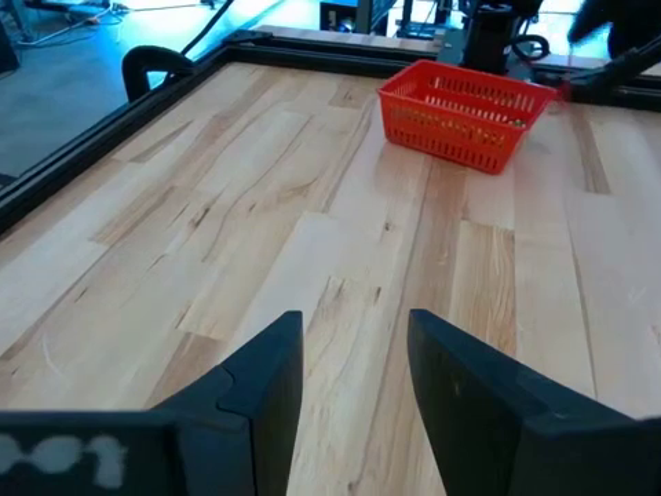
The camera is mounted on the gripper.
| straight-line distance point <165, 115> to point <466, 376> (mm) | 530 |
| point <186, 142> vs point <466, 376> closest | point <466, 376> |
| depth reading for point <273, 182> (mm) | 422 |
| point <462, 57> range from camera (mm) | 616 |
